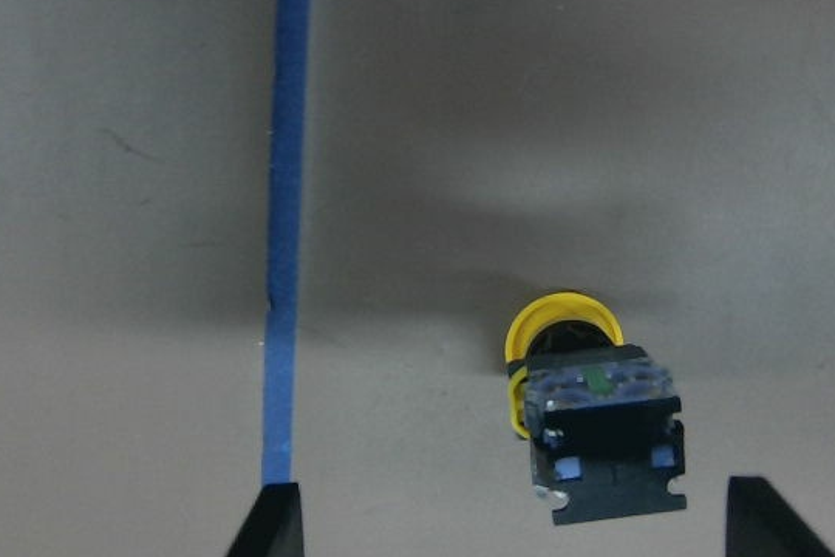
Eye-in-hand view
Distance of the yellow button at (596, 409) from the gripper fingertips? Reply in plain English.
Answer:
The yellow button at (596, 409) is located 1.1 inches from the end effector's fingertips.
